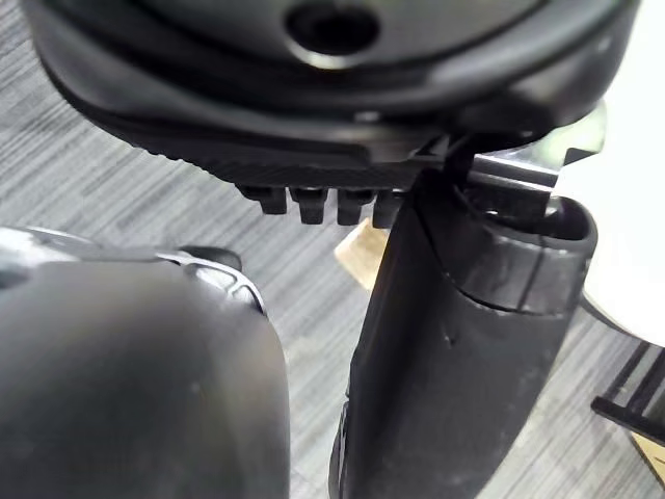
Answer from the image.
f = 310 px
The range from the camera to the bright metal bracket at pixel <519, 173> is 5.5 centimeters.
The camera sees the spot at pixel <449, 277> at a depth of 5.0 centimeters.
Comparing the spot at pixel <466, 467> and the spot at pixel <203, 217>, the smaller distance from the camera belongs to the spot at pixel <466, 467>.
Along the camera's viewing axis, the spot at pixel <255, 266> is 58.5 centimeters out.
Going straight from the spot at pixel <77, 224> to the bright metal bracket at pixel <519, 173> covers 68.4 centimeters.
